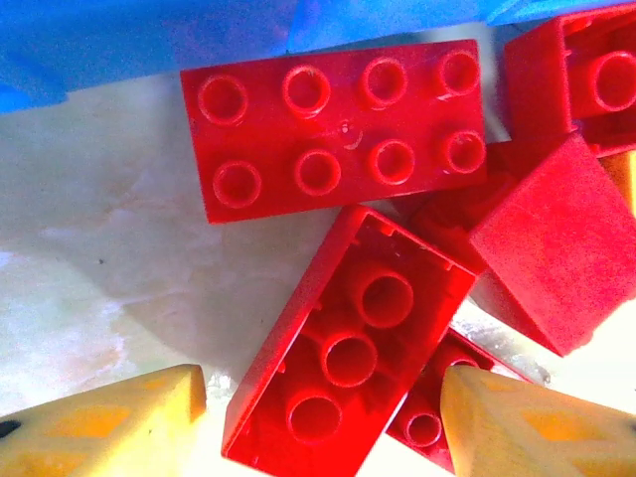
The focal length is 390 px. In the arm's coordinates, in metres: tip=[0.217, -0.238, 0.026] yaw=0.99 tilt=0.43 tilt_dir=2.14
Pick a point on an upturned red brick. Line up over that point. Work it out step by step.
Upturned red brick: pixel (347, 358)
Where the gripper would land: (322, 360)
Gap right in the image ≈ 0.006 m
Gap up in the image ≈ 0.002 m
Image right, in the arm's axes = (cos(yaw), sin(yaw)) = (cos(0.99), sin(0.99)) = (0.549, 0.836)
Image up, in the arm's axes = (-sin(yaw), cos(yaw)) = (-0.836, 0.549)
Move = gap right × image right + gap up × image up = 0.006 × (0.549, 0.836) + 0.002 × (-0.836, 0.549) = (0.002, 0.006) m
Target = tip + move = (0.217, -0.238) + (0.002, 0.006) = (0.219, -0.232) m
Distance to move = √(0.002² + 0.006²) = 0.006 m
Already lined up (within 0.02 m)? 0.006 < 0.02, so yes
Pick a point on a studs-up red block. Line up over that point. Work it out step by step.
Studs-up red block: pixel (333, 124)
Where the gripper would land: (322, 360)
Gap right in the image ≈ 0.000 m
Gap up in the image ≈ 0.054 m
Image right, in the arm's axes = (cos(yaw), sin(yaw)) = (cos(0.99), sin(0.99)) = (0.549, 0.836)
Image up, in the arm's axes = (-sin(yaw), cos(yaw)) = (-0.836, 0.549)
Move = gap right × image right + gap up × image up = 0.000 × (0.549, 0.836) + 0.054 × (-0.836, 0.549) = (-0.045, 0.030) m
Target = tip + move = (0.217, -0.238) + (-0.045, 0.030) = (0.172, -0.208) m
Distance to move = √((-0.045)² + 0.030²) = 0.054 m
Already lined up (within 0.02 m)? 0.054 ≥ 0.02, so no
